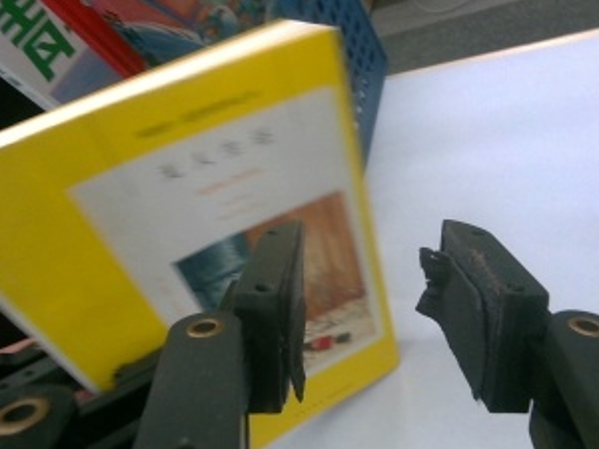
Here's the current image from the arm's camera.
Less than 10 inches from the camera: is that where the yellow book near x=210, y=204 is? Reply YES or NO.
YES.
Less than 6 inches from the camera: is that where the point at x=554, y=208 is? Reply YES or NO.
NO.
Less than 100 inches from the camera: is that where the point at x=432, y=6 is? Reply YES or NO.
YES.
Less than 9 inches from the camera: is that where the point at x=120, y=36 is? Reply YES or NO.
NO.
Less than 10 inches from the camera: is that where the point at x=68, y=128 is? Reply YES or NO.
YES.
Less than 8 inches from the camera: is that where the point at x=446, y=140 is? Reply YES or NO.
NO.
